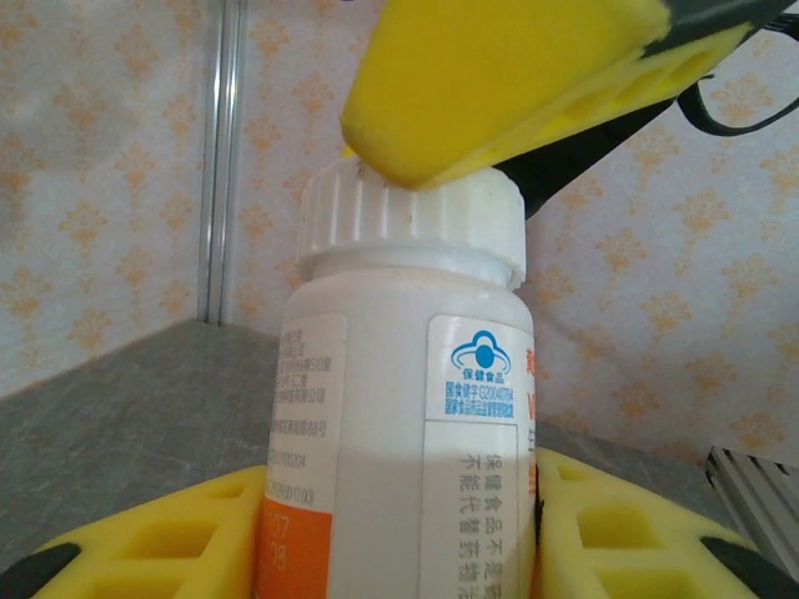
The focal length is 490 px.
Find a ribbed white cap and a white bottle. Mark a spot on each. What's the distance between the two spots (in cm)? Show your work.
Ribbed white cap: pixel (353, 211), depth ≈ 7.4 cm
White bottle: pixel (401, 479), depth ≈ 6.2 cm
Offset across the image ≈ 3.7 cm
Depth offset = 7.4 - 6.2 = 1.2 cm
Straight-line distance = sqrt(offset across the image^2 + depth offset^2) = sqrt(3.7^2 + 1.2^2) = 3.9 cm
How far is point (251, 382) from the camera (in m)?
0.585
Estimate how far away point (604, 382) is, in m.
0.640
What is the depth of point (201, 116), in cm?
66.4
